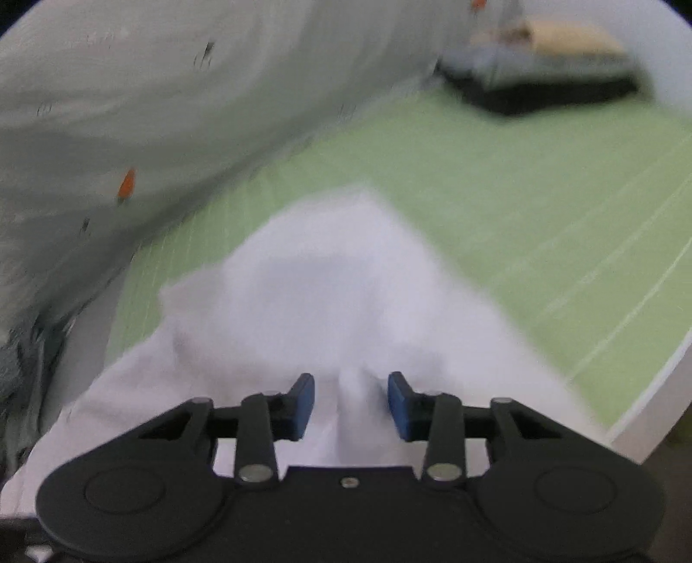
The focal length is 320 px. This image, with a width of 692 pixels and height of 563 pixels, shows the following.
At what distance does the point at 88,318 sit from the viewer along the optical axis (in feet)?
1.578

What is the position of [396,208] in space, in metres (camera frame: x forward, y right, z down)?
(0.330, 0.046, -0.097)

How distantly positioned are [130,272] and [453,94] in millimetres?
702

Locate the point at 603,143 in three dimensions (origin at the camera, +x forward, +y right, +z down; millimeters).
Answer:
(277, 314, -195)

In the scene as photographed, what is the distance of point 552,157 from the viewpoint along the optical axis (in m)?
0.293

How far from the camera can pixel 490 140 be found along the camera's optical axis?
357 millimetres

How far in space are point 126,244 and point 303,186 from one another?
0.406m

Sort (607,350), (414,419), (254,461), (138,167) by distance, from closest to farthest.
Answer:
(254,461) → (414,419) → (607,350) → (138,167)

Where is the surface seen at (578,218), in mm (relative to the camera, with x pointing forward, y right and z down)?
(230, 201, -72)

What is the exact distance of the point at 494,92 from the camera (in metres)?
0.342

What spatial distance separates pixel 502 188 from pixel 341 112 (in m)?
0.380

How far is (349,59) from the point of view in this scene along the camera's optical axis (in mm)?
462

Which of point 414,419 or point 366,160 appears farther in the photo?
point 366,160

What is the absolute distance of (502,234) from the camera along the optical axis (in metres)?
0.255

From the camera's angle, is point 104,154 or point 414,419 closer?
point 414,419

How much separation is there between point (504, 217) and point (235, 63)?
0.472 metres

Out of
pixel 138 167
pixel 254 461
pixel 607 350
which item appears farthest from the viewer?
pixel 138 167

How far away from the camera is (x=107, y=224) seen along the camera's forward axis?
483mm

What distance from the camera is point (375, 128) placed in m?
0.493

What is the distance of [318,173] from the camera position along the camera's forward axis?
44.9 cm

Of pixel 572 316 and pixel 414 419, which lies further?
pixel 572 316

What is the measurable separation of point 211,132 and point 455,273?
18.77 inches

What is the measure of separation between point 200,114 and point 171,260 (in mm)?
252
